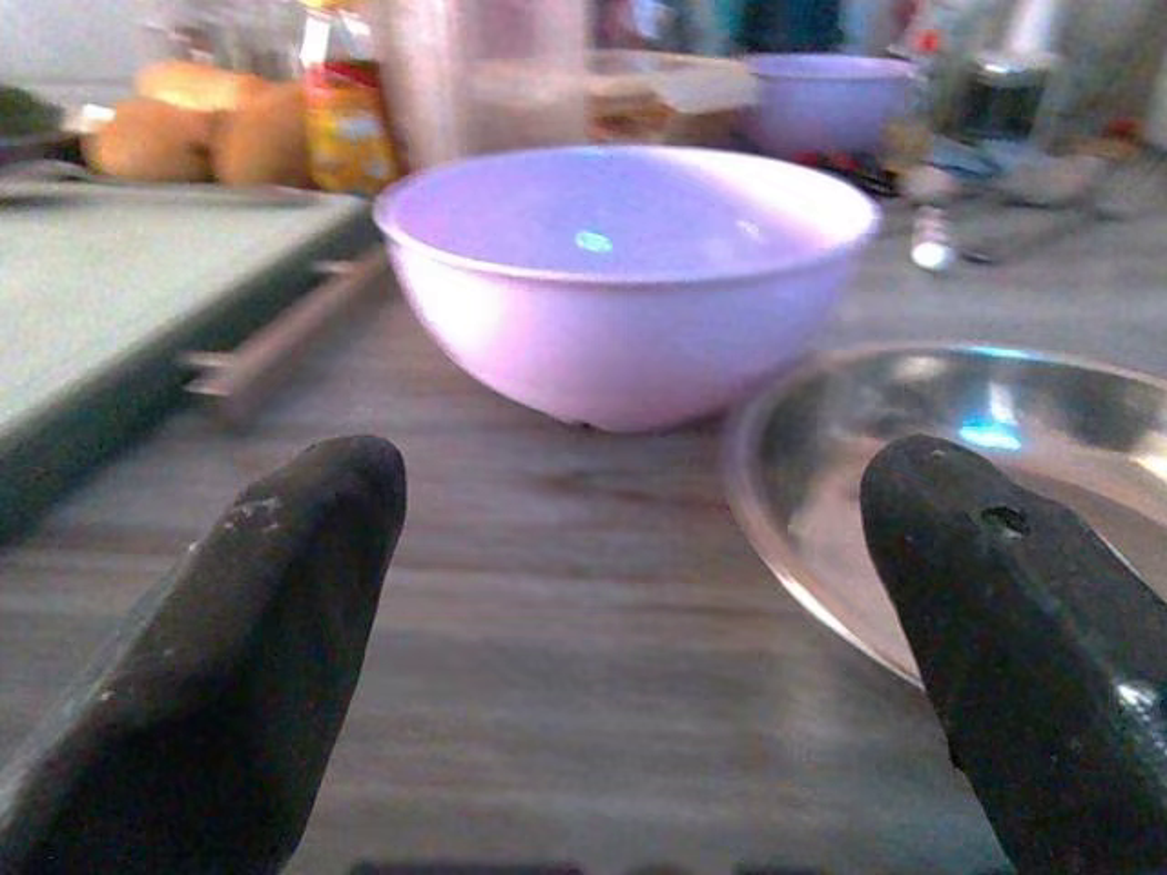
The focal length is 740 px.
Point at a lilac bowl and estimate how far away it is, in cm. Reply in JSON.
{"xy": [622, 287], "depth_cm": 16.1}
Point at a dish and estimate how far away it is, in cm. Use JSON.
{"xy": [1076, 427], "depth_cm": 19.3}
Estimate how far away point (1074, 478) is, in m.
0.188
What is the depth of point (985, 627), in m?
0.070
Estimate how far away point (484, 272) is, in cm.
16.9
